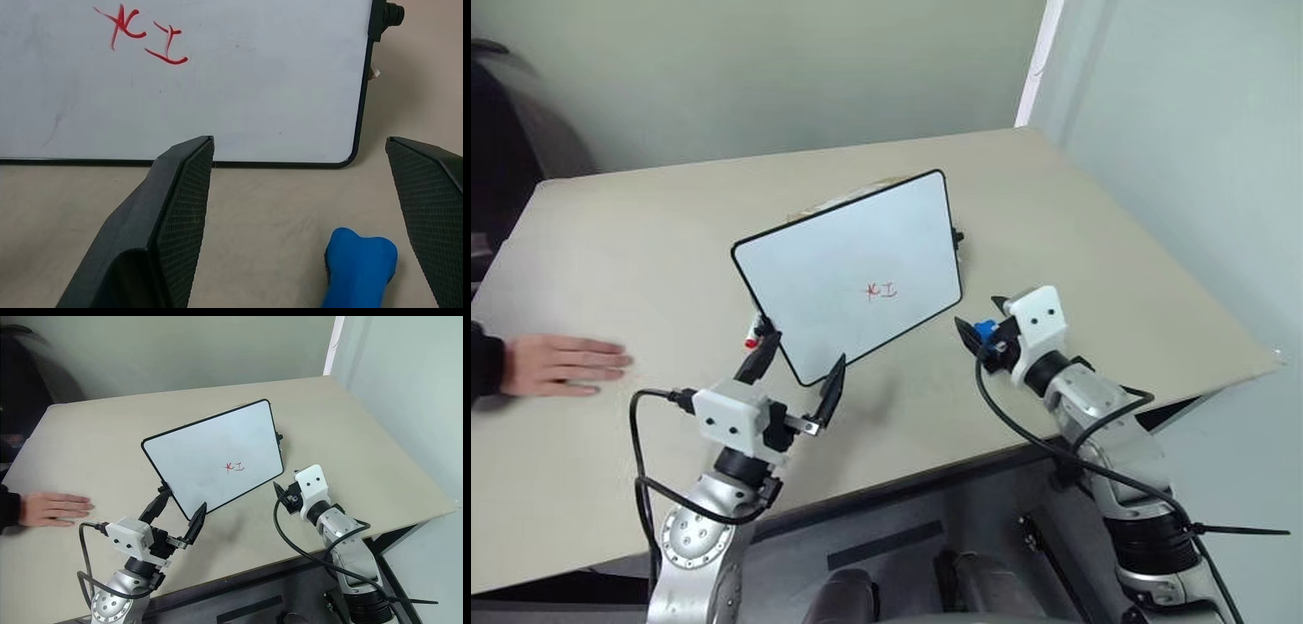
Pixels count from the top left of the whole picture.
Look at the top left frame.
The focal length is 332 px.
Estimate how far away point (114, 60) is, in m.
0.198
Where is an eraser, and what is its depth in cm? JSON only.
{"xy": [359, 270], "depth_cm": 15.9}
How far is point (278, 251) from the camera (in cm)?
18.4
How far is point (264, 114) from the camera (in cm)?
22.3
